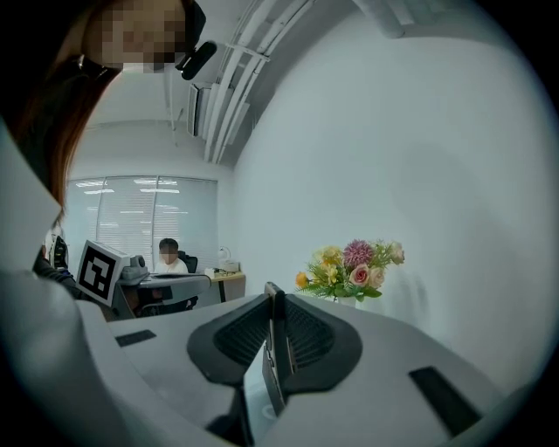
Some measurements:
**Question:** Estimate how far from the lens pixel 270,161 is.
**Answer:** 1.101 m.

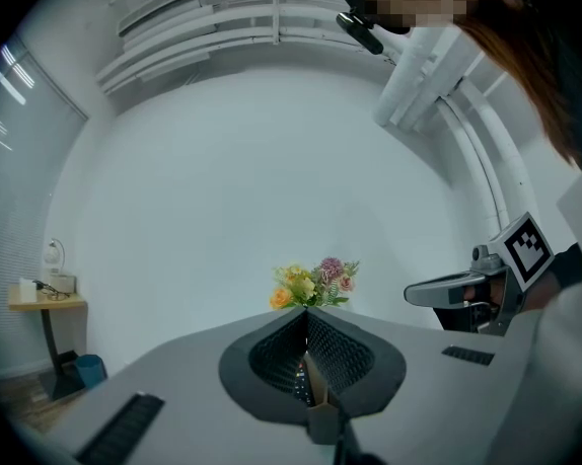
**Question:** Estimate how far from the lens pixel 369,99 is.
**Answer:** 0.857 m.

